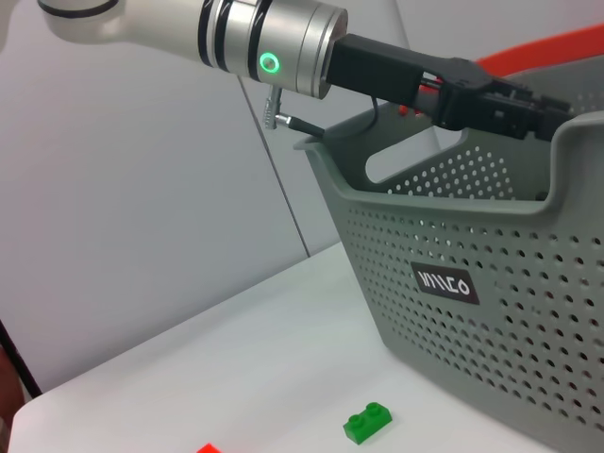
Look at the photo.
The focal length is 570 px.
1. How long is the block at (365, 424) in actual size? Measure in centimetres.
around 3.4 cm
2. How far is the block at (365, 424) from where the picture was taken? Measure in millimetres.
around 404 mm
